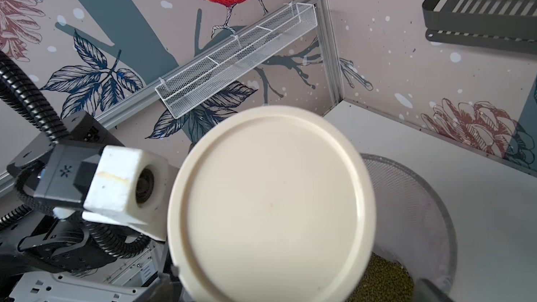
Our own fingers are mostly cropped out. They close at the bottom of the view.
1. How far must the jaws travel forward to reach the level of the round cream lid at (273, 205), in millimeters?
16
